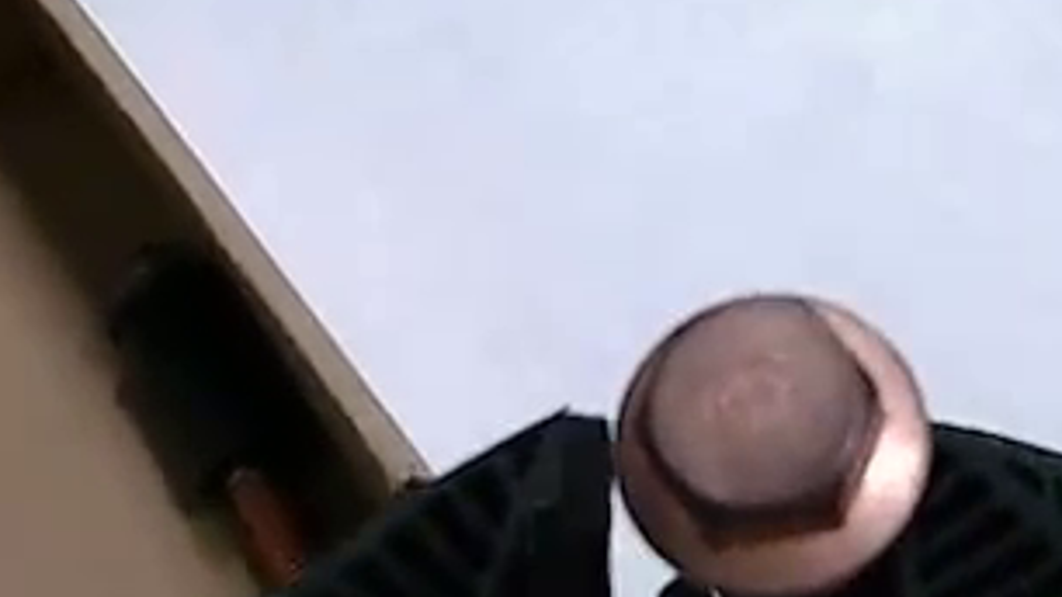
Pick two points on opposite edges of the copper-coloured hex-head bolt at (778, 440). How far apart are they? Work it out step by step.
Real size ≈ 2.5 cm
Opposite edges: (663, 556), (879, 340)
Size in the image = √((879 − 663)² + (556 − 340)²) = 305 px
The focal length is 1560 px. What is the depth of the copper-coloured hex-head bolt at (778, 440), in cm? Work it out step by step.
Distance from the camera = focal length × real size ÷ size in the image = 1560 × 2.5 ÷ 305 = 12.8 cm
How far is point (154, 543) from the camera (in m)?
0.263
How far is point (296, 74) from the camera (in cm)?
31.4
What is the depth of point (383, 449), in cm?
21.2
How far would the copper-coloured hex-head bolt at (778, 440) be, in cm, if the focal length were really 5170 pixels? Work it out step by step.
Distance from the camera = focal length × real size ÷ size in the image = 5170 × 2.5 ÷ 305 = 42.4 cm
